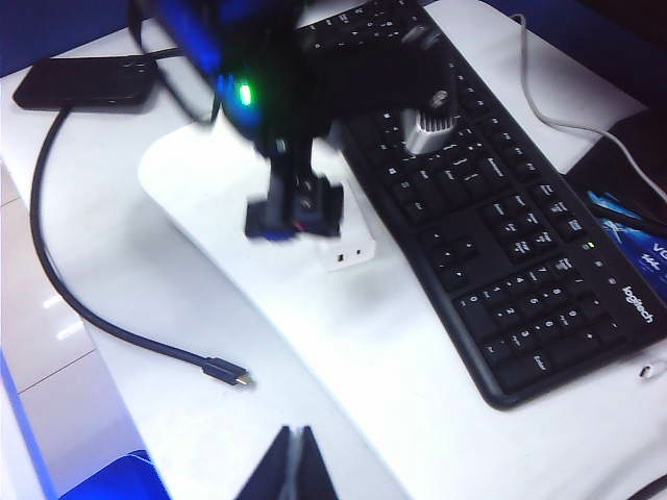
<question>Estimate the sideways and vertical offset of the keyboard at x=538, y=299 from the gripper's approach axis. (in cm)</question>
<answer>15.3cm to the right; 13.6cm down</answer>
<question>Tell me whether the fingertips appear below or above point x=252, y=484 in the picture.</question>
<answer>above</answer>
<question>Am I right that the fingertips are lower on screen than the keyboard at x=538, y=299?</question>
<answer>yes</answer>
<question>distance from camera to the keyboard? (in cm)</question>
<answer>35.5cm</answer>
